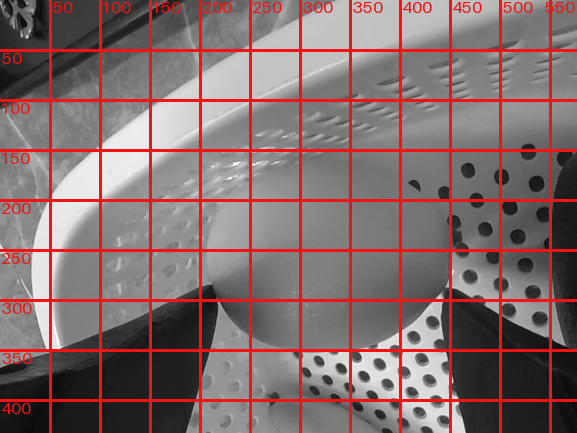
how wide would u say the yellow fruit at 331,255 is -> 8.5 centimeters
